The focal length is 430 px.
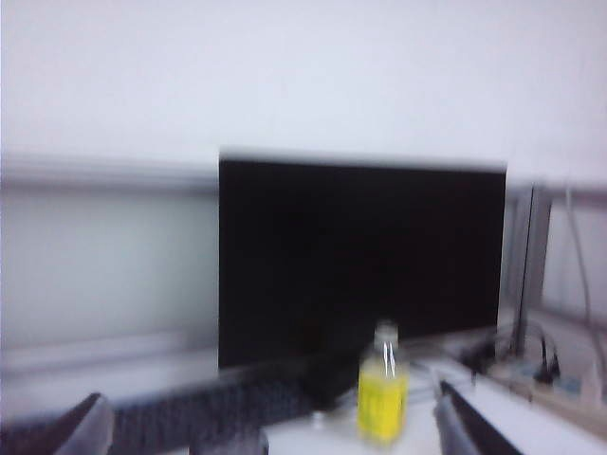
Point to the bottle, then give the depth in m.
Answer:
(382, 398), 0.560 m

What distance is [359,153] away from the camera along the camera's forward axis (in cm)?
77.6

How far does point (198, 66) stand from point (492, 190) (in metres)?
0.54

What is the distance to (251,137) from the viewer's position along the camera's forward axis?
68.6cm

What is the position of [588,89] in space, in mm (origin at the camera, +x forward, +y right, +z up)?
(1019, 653, 328)

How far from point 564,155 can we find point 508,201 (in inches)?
7.39

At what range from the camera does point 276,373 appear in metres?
0.72

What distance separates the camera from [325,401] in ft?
2.18

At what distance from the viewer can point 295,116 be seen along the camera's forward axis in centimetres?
71.3

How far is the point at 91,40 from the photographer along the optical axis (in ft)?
1.89

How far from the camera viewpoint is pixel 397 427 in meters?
0.57

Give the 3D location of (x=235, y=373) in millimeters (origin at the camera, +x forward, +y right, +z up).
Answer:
(724, -127, -243)

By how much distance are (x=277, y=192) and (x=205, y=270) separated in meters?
0.19

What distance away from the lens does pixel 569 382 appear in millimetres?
828

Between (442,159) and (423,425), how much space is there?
0.49m

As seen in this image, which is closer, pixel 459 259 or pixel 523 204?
pixel 459 259

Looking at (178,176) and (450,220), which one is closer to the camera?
(178,176)

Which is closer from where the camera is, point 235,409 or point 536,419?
point 235,409
